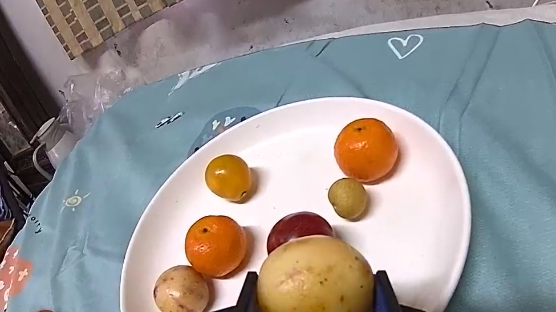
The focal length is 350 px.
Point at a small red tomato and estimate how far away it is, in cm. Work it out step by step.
Position in the image: (293, 225)
Edge pixels: (268, 236), (326, 220)
Size in pixels = √((326 - 268)² + (236 - 220)²) = 60 px
True size ≈ 3.6 cm
Distance from the camera = focal length × true size / size in pixels = 350 × 3.6 / 60 = 21.0 cm
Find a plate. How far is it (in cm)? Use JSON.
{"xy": [414, 228], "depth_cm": 21.3}
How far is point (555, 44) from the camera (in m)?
0.28
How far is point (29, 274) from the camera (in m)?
0.34
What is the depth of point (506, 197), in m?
0.20
